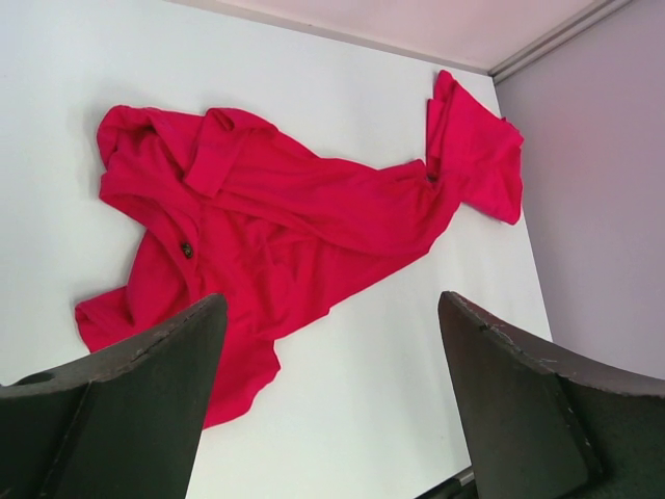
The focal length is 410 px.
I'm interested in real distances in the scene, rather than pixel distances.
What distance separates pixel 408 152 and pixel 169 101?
1.261ft

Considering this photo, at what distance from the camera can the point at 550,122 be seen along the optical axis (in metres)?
0.830

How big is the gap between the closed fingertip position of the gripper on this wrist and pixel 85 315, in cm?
34.6

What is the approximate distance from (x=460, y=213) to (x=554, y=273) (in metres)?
0.290

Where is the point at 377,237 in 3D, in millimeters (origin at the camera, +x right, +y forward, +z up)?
(61, 594, 22)

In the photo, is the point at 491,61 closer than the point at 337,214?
No

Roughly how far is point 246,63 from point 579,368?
57.9 cm

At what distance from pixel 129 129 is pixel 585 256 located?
81.7cm

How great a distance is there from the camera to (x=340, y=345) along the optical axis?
551 mm

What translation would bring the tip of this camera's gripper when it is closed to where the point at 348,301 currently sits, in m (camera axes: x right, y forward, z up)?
(0.020, 0.422, -0.052)

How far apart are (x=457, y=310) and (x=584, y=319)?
0.834 meters

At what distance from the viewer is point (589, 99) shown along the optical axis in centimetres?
76.4

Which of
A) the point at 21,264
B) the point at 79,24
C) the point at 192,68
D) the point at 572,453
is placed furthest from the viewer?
the point at 192,68

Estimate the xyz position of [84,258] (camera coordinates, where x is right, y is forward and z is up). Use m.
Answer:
(-0.256, 0.411, -0.006)

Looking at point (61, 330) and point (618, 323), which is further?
point (618, 323)

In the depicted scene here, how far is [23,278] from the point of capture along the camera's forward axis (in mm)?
381

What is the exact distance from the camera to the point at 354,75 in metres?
0.659

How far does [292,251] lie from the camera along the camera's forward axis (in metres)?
0.532

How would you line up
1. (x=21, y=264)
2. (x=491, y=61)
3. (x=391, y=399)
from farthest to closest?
(x=491, y=61) → (x=391, y=399) → (x=21, y=264)

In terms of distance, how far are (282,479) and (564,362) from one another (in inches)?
18.80

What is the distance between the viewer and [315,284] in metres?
0.537

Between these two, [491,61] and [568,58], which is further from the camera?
[491,61]

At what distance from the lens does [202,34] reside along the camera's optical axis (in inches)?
20.78

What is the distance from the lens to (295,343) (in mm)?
517

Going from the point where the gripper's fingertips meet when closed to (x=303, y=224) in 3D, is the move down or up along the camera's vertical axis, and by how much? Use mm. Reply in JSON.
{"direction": "up", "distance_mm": 55}

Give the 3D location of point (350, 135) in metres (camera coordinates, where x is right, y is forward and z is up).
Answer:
(0.023, 0.631, 0.182)

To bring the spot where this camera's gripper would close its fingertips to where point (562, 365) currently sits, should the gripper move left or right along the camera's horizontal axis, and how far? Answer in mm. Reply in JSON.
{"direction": "right", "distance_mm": 47}
